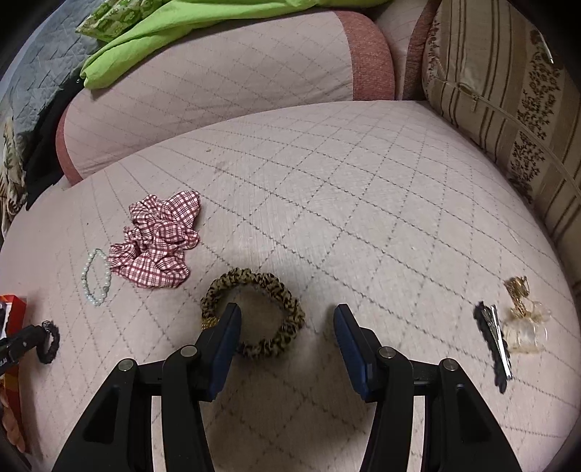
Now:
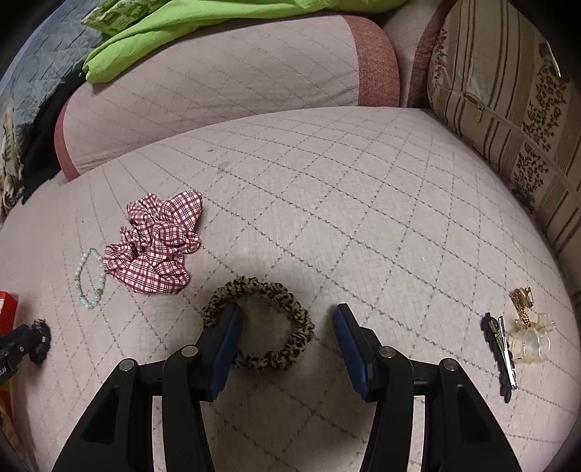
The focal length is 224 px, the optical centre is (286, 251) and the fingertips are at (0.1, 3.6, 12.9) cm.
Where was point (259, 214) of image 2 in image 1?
[253, 210]
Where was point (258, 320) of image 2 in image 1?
[251, 309]
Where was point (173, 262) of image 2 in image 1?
[173, 257]
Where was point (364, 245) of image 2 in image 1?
[355, 236]
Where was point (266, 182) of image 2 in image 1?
[261, 179]
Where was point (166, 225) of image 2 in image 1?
[166, 224]
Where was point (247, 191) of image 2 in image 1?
[243, 188]
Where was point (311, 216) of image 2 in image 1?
[302, 210]
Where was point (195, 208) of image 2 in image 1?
[193, 207]
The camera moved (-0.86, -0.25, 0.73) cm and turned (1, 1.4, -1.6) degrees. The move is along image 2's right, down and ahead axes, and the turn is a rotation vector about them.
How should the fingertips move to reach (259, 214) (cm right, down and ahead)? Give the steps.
In image 1: (253, 210)
Lens distortion: small
With the camera's turn undone = (253, 210) rotated by (-1, -1.4, 1.6) degrees = (249, 213)
Disparity in x = 249 − 259 = -10 px
Pixels from centre = 249 − 286 = -37 px
Depth = (focal length × move right − pixels from centre × move ahead) / disparity = (224 × (-0.86) − (-37) × 0.73) / (-10) = (-192.64 − (-27.01)) / (-10) = -165.63 / (-10) = 16.6 cm
Right of the camera = (x − centre x) × depth / focal length = (259 − 286) × 16.6 / 224 = -2.0 cm
Down from the camera = (y − centre y) × depth / focal length = (214 − 251) × 16.6 / 224 = -2.7 cm
Offset = (right, down, depth) − fingertips = (-2.0, -2.7, 16.6) − (0.1, 3.6, 12.9) = (-2.1, -6.3, 3.7) cm
Between the fingers? no
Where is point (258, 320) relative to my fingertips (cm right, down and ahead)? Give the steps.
In image 1: (251, 309)
Lens distortion: too large to triangulate
Estimated depth ≈ 12.3 cm
Right of the camera ≈ -1.6 cm
Down from the camera ≈ 4.0 cm
Offset = (right, down, depth) − fingertips = (-1.6, 4.0, 12.3) − (0.1, 3.6, 12.9) = (-1.7, 0.4, -0.6) cm
Between the fingers? yes
